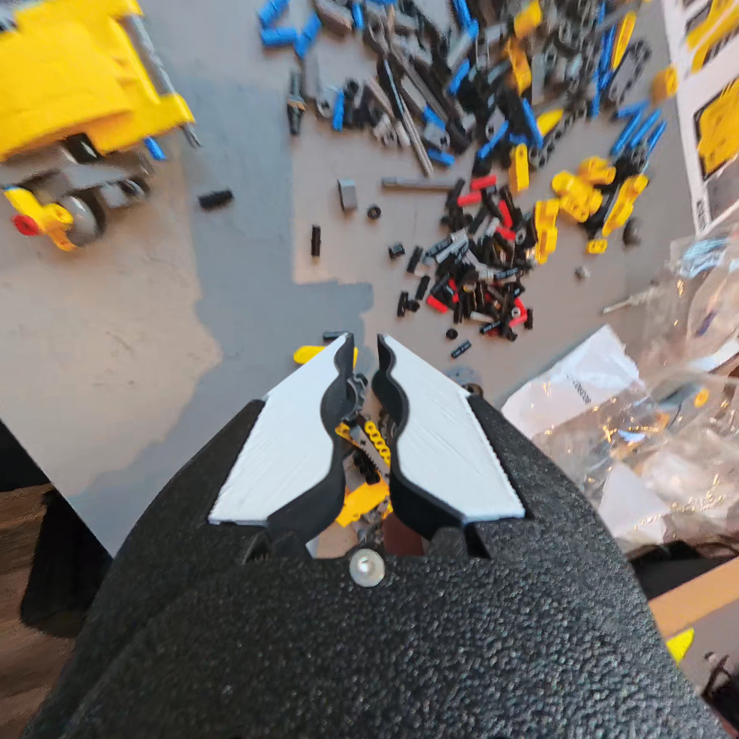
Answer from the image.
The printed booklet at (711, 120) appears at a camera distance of 21.4 cm.
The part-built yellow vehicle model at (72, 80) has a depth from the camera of 10.8 cm.
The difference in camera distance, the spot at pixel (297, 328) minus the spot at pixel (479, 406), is 9.5 cm.
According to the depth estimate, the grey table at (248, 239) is 16.5 cm from the camera.
